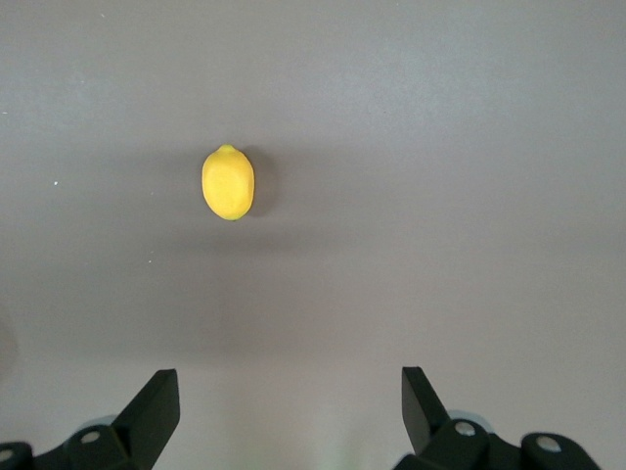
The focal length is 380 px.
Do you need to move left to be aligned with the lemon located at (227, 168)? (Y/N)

Y

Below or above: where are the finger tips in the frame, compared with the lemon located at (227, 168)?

In the frame, the finger tips are below the lemon located at (227, 168).

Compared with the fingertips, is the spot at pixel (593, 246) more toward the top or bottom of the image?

The spot at pixel (593, 246) is nearer the top of the image than the fingertips.

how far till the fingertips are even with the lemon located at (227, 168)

11.3 inches from the fingertips.

